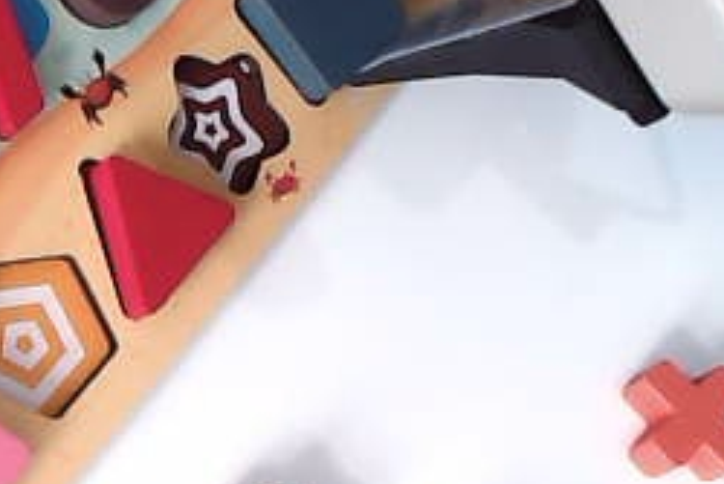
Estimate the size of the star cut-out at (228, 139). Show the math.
Actual size ~ 3.3 cm
Edge pixels: (228, 56), (228, 192)
Size in the image = 192 - 56 = 136 px
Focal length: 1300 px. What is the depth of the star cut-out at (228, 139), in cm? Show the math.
Depth = focal length * actual size / size in the image = 1300 * 3.3 / 136 = 31.5 cm
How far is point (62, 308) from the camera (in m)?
0.295
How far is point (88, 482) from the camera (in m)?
0.293
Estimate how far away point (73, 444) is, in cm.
29.1
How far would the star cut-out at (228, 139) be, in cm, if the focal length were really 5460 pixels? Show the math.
Depth = focal length * actual size / size in the image = 5460 * 3.3 / 136 = 132.5 cm
